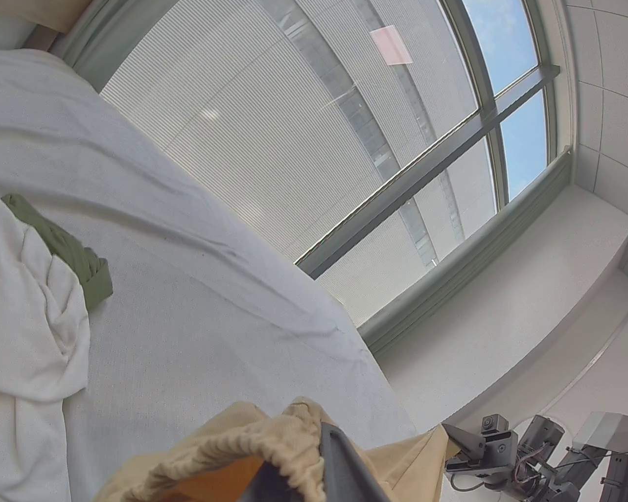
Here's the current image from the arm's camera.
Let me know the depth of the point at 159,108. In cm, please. 88.9
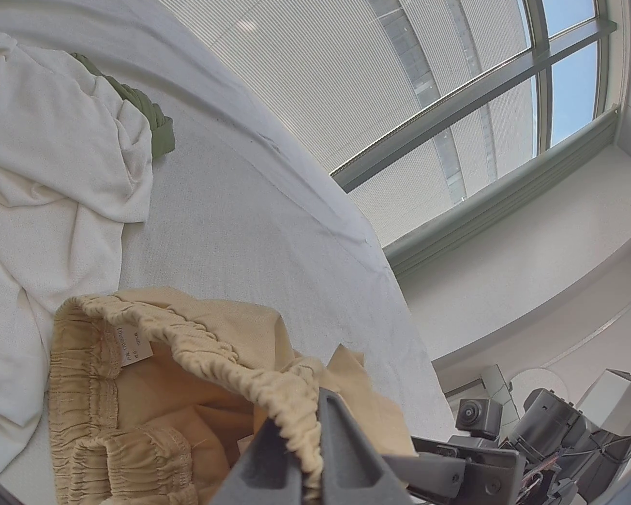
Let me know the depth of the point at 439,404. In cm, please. 75.5
